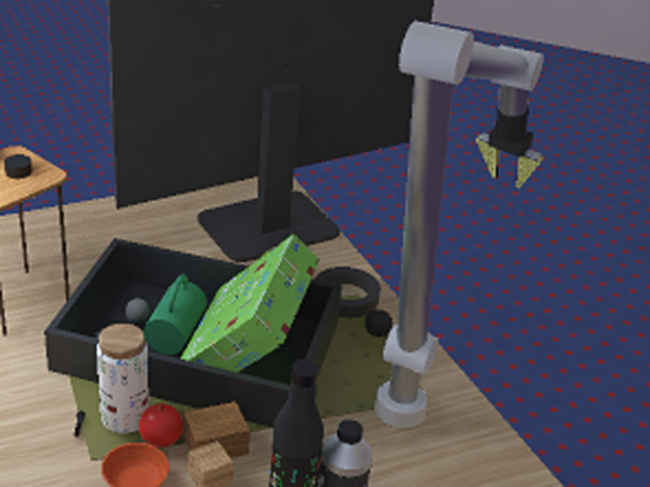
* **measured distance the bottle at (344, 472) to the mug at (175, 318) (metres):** 0.38
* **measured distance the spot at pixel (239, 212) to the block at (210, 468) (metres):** 0.67
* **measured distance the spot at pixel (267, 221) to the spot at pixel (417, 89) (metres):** 0.75
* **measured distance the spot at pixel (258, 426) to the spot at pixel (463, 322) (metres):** 1.59
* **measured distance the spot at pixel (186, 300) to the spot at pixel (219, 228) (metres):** 0.30
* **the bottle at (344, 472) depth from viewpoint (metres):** 1.23
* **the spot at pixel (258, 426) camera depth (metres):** 1.39
